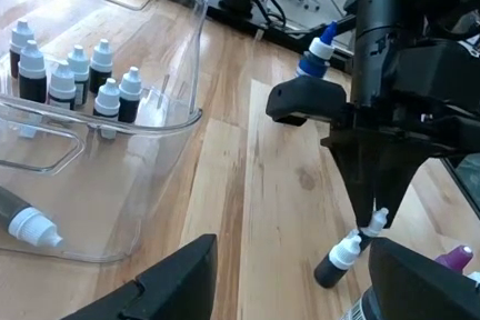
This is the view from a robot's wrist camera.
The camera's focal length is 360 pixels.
When adding a border on one side to centre the small bottle near <0, 207>, which side gets the border, right or left?
A: right
B: left
B
With the least rotation, the arm should get the small bottle near <0, 207> off the edge of the image. Should the camera yaw left or right?
A: right
B: left
A
